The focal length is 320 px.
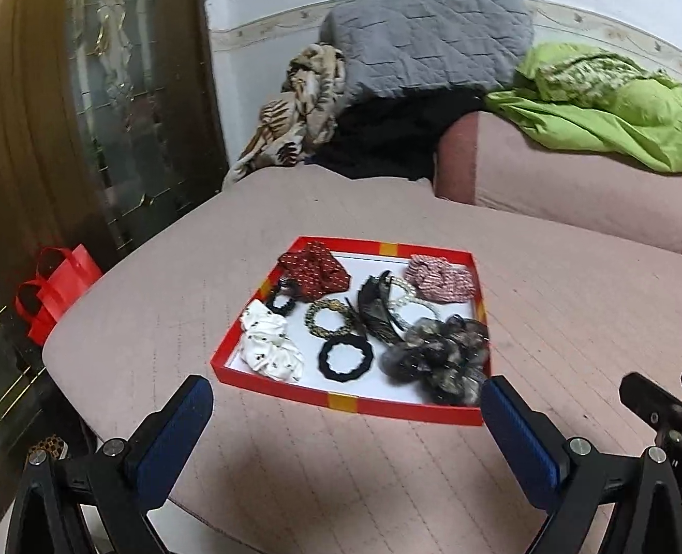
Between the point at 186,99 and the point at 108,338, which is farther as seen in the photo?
the point at 186,99

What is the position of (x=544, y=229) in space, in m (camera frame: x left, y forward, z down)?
(-0.422, 0.562, -0.102)

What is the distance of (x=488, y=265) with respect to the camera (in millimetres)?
458

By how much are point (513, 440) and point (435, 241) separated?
475 millimetres

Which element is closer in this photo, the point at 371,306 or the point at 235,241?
the point at 371,306

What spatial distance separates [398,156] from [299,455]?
736mm

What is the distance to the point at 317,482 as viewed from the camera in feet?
0.710

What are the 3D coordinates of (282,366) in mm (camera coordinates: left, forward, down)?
(52, 273, 79)

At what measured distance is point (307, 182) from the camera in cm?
77.3

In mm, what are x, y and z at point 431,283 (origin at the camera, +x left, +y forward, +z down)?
(-108, 372, 8)

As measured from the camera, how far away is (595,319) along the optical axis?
338 millimetres

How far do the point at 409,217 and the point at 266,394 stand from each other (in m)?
0.447

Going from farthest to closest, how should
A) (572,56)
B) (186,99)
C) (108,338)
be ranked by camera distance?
(186,99) → (572,56) → (108,338)

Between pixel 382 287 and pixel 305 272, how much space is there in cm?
10.4

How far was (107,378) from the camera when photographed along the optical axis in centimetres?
31.0

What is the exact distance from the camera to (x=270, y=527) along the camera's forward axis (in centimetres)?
18.7

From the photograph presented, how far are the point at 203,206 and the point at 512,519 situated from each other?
2.811 feet

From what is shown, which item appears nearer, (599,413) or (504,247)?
(599,413)

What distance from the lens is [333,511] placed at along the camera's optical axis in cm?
19.6

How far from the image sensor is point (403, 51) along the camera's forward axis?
68.8cm

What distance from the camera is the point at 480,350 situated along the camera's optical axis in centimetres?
26.6

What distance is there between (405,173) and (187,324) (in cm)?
62.4

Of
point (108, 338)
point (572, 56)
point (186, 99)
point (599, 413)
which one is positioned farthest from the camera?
point (186, 99)
